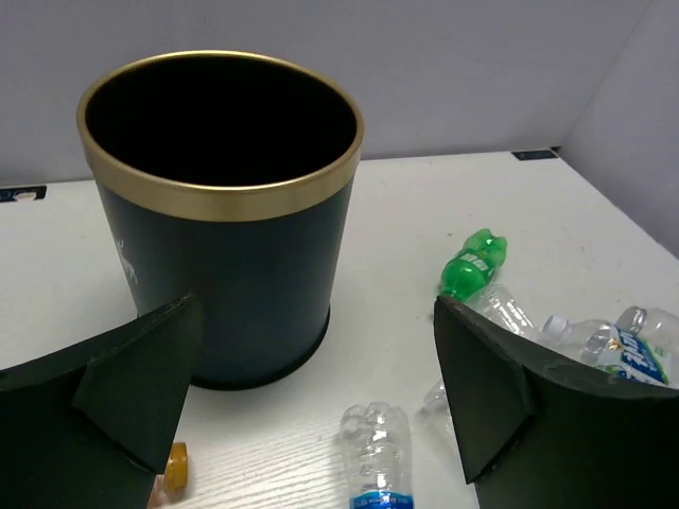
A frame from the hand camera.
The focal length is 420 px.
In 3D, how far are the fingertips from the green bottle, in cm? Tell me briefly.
43.4 cm away.

